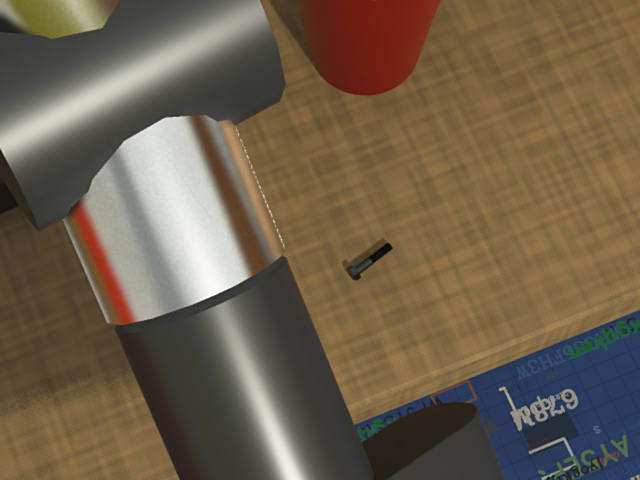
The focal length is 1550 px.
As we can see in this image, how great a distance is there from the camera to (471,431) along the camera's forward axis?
18.48 inches

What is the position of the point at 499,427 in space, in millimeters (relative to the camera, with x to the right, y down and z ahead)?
(166, 173, 1437)

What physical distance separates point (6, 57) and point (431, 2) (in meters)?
0.29

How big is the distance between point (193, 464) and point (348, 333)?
0.25 m

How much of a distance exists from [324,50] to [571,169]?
125 millimetres

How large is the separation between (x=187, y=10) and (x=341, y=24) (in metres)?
0.26

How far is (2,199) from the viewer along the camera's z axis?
2.226 ft

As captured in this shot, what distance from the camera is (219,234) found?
1.351 feet

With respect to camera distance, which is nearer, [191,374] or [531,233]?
[191,374]

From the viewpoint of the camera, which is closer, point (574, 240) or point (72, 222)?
point (72, 222)

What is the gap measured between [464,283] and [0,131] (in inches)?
13.15

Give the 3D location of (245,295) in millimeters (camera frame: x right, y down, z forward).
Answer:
(-20, 15, 416)

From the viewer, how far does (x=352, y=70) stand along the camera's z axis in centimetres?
69.1

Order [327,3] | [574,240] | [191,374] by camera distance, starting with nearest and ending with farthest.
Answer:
[191,374], [327,3], [574,240]

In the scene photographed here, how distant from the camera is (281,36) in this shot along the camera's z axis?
28.72 inches

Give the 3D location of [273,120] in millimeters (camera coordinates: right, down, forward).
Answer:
(-21, -55, 713)

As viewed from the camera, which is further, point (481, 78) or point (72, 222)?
point (481, 78)

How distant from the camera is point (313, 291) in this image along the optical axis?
0.68 m

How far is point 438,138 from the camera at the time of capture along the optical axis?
2.331 feet

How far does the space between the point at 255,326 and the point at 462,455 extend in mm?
88

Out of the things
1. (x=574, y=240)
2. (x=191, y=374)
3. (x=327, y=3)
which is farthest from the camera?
(x=574, y=240)

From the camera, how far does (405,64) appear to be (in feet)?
2.29

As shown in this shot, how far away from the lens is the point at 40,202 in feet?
1.32
